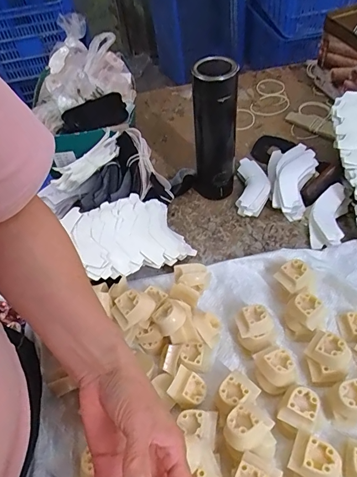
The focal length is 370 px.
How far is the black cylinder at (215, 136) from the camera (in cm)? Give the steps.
Edges: (215, 55), (208, 199)
Physical span ≈ 22.2 cm
Span in pixels = sqrt((215 - 208)^2 + (199 - 55)^2) = 144 px
Distance = focal length * physical span / span in pixels = 370 * 22.2 / 144 = 57.0 cm
